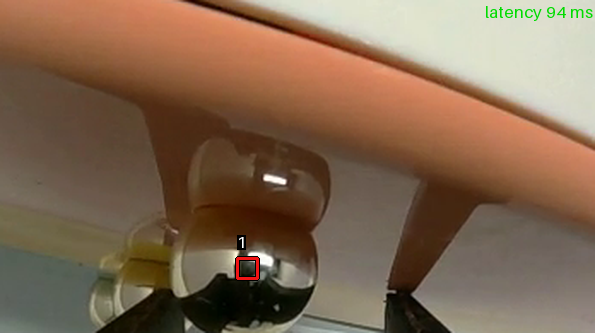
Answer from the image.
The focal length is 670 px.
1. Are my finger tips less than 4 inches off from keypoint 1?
Yes.
